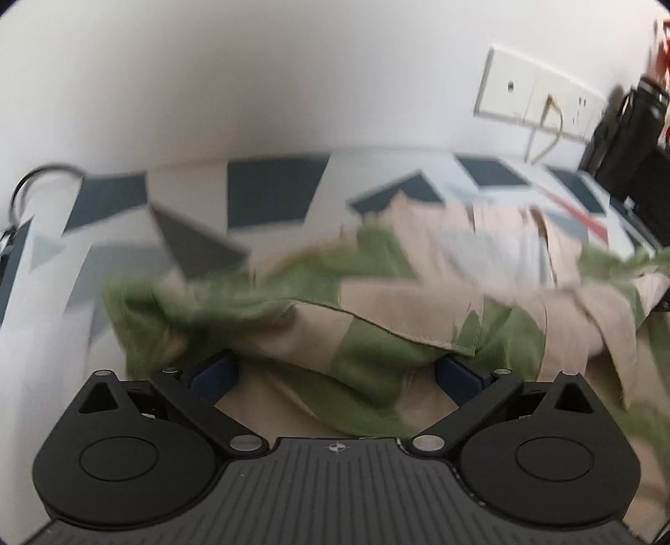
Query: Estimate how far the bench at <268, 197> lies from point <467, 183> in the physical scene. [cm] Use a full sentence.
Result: Point <467, 183> and the bench at <268, 197> sit about 21.7 cm from each other.
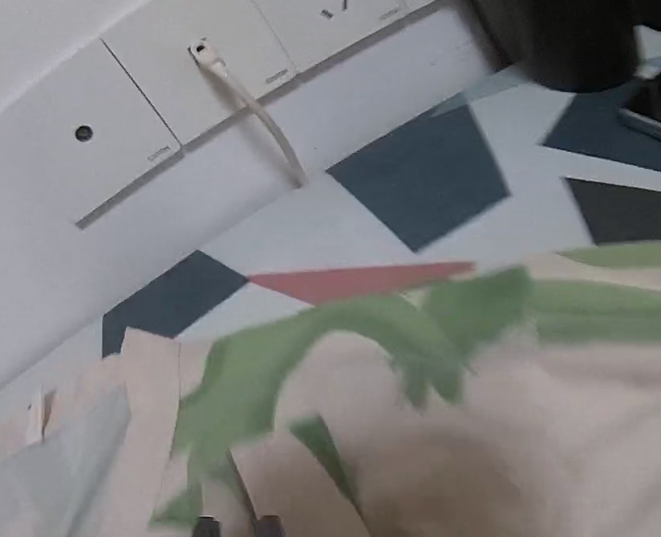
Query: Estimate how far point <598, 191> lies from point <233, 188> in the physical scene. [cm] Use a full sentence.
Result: Point <233, 188> and point <598, 191> sit about 23.8 cm from each other.
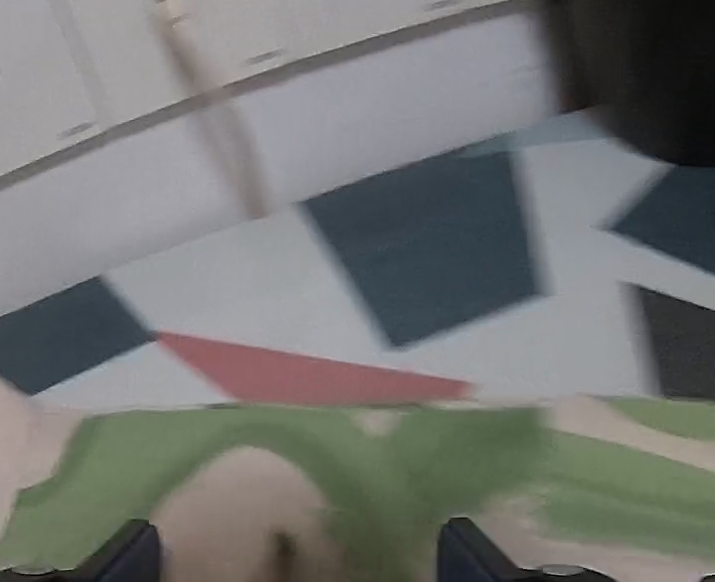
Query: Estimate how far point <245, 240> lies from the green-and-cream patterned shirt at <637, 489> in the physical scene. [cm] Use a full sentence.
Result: The green-and-cream patterned shirt at <637, 489> and point <245, 240> sit about 21.2 cm from each other.
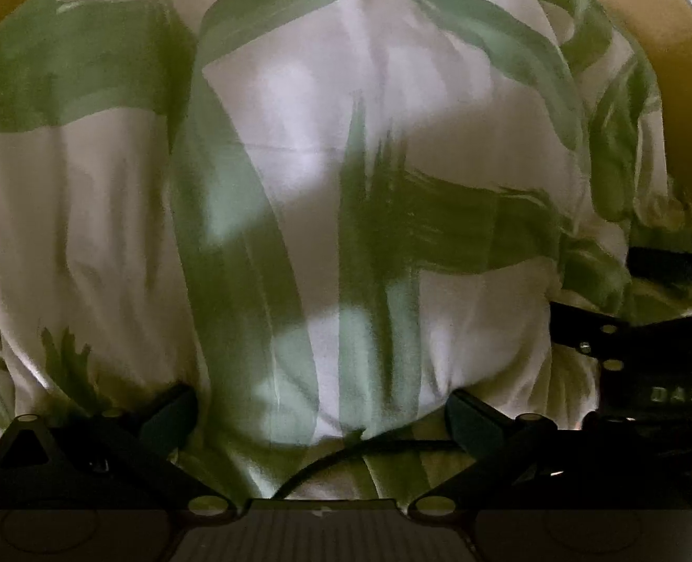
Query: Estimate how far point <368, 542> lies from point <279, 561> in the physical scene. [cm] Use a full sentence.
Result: Point <279, 561> and point <368, 542> sit about 1.4 cm from each other.
